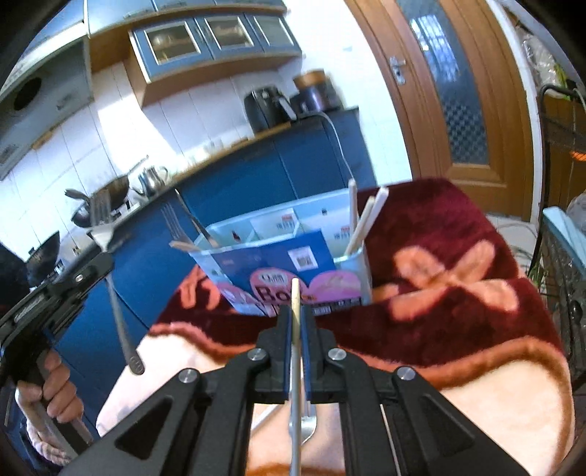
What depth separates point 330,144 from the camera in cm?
113.8

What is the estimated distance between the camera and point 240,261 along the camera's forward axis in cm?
21.5

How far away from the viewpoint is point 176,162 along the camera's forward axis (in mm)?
1067

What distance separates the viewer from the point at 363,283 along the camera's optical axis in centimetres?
21.4

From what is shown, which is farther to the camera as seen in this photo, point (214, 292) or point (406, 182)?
point (406, 182)

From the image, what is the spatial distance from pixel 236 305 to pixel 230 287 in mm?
47

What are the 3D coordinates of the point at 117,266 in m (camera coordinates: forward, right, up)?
(0.568, -0.577, -0.041)

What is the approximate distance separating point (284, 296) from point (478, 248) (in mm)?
247

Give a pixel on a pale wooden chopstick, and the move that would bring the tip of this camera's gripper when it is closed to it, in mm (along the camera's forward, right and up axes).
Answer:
(295, 293), offset (4, 0, 13)

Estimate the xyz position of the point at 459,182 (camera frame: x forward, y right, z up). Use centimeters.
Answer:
(105.7, 102.6, 44.1)

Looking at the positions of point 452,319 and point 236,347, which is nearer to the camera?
point 452,319

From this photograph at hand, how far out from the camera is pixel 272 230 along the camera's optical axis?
0.863 ft

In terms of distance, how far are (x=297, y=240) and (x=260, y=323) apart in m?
0.133

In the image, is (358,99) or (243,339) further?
(358,99)

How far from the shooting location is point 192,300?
0.385m

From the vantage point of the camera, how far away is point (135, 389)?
0.756ft

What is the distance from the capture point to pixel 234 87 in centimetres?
117.9

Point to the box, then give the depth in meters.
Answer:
[352, 271], 0.201 meters

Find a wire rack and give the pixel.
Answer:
(564, 263)

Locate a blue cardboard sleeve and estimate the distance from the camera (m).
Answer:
(286,256), 0.197 m

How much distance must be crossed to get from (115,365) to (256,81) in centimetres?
186.5
